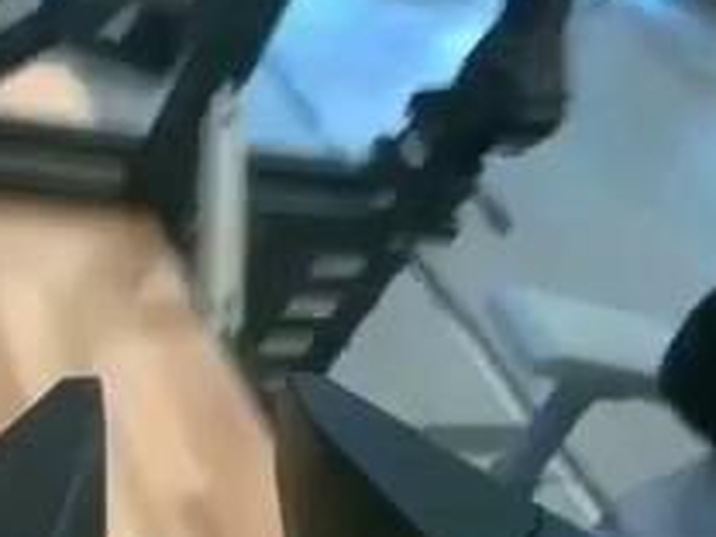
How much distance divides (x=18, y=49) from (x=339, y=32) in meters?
3.13

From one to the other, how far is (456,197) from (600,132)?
3.29 m

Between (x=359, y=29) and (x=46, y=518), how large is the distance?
3805 mm

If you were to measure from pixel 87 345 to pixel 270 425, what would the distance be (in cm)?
11.4

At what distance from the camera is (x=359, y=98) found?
10.948ft

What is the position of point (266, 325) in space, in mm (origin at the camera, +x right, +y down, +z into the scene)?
(-74, 44, 882)

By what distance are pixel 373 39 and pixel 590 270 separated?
3.657ft

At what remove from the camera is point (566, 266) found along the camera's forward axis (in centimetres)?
316.2

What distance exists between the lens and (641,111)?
4486 mm

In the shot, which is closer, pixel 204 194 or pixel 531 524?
pixel 531 524

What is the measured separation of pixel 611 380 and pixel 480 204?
23.5 centimetres

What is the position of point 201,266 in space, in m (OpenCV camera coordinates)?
(-0.101, -0.001, 0.708)

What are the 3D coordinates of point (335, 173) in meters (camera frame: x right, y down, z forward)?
(-0.021, -0.075, 0.893)

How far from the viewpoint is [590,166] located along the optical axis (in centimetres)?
380.5

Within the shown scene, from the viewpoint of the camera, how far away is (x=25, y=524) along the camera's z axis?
70 mm

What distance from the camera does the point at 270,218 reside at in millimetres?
807

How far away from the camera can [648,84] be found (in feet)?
15.58

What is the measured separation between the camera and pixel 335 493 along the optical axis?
90 mm

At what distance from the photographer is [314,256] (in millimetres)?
854
